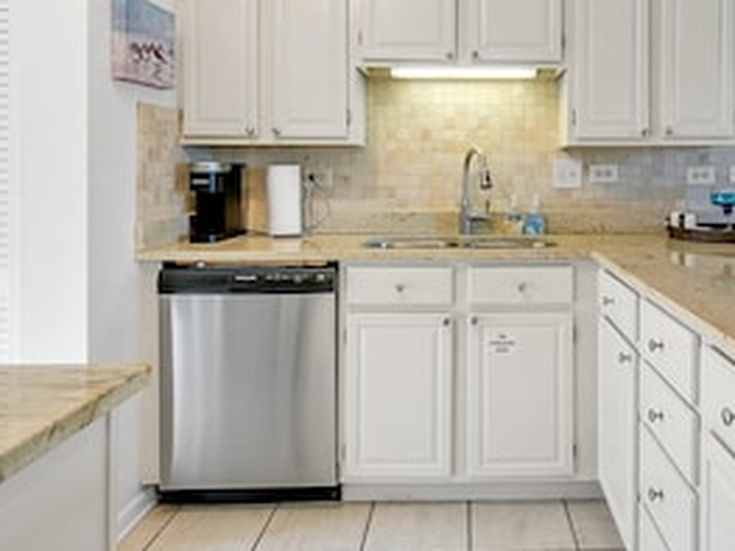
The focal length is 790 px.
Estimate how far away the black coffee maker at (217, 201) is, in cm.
323.0
